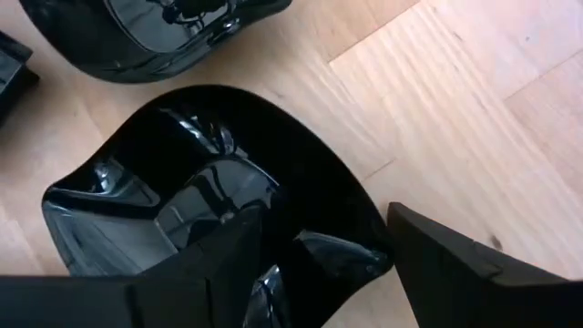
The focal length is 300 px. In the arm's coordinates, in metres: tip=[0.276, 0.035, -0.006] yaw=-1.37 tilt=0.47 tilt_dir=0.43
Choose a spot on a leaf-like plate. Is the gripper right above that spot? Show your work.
Leaf-like plate: at (182, 182)
Where the gripper would land: (321, 215)
Offset right in the picture ≈ -0.048 m
Offset up in the picture ≈ 0.012 m
Picture right, in the arm's axes = (cos(yaw), sin(yaw)) = (cos(-1.37), sin(-1.37)) = (0.199, -0.980)
Picture up, in the arm's axes = (-sin(yaw), cos(yaw)) = (0.980, 0.199)
Move = offset right × picture right + offset up × picture up = -0.048 × (0.199, -0.980) + 0.012 × (0.980, 0.199) = (0.002, 0.049) m
Target = tip + move = (0.276, 0.035) + (0.002, 0.049) = (0.278, 0.084) m
Length of the move = √(0.002² + 0.049²) = 0.049 m
Lined up (within 0.02 m)? 0.049 ≥ 0.02, so no
